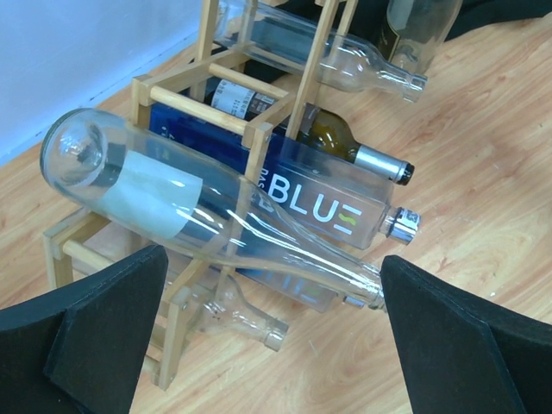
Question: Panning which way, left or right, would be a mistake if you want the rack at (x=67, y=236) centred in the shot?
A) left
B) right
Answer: B

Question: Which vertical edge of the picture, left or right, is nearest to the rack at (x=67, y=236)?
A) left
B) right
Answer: A

